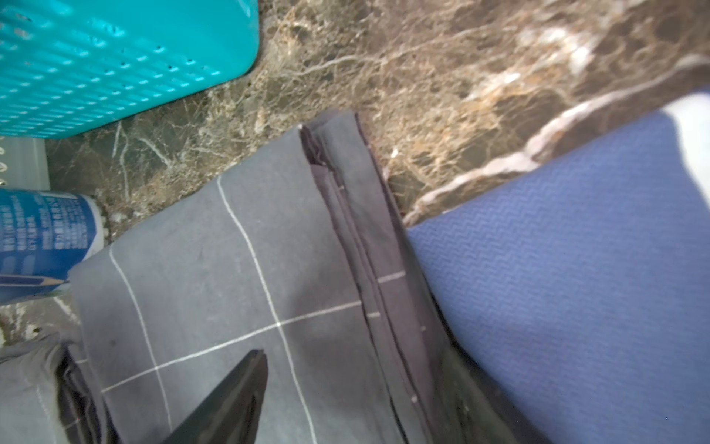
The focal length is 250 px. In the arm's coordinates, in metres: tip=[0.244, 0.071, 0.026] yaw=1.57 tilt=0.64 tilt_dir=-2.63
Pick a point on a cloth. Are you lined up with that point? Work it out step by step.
Cloth: pixel (274, 264)
Spot straight below the gripper: (354, 363)
Offset right in the image ≈ -0.035 m
Offset up in the image ≈ 0.035 m
Image right, in the arm's axes = (cos(yaw), sin(yaw)) = (cos(1.57), sin(1.57)) = (0.001, 1.000)
Image up, in the arm's axes = (-sin(yaw), cos(yaw)) = (-1.000, 0.001)
Move = offset right · image right + offset up · image up = -0.035 · (0.001, 1.000) + 0.035 · (-1.000, 0.001) = (-0.035, -0.035) m
Target = tip + move = (0.244, 0.071) + (-0.035, -0.035) = (0.209, 0.036) m
Distance to move = √((-0.035)² + (-0.035)²) = 0.049 m
Lined up (within 0.02 m)? 0.049 ≥ 0.02, so no
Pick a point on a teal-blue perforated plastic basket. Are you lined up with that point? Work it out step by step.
Teal-blue perforated plastic basket: pixel (97, 60)
Spot straight below the gripper: (354, 363)
Offset right in the image ≈ -0.096 m
Offset up in the image ≈ 0.111 m
Image right, in the arm's axes = (cos(yaw), sin(yaw)) = (cos(1.57), sin(1.57)) = (0.001, 1.000)
Image up, in the arm's axes = (-sin(yaw), cos(yaw)) = (-1.000, 0.001)
Move = offset right · image right + offset up · image up = -0.096 · (0.001, 1.000) + 0.111 · (-1.000, 0.001) = (-0.111, -0.096) m
Target = tip + move = (0.244, 0.071) + (-0.111, -0.096) = (0.133, -0.025) m
Distance to move = √((-0.111)² + (-0.096)²) = 0.147 m
Lined up (within 0.02 m)? 0.147 ≥ 0.02, so no
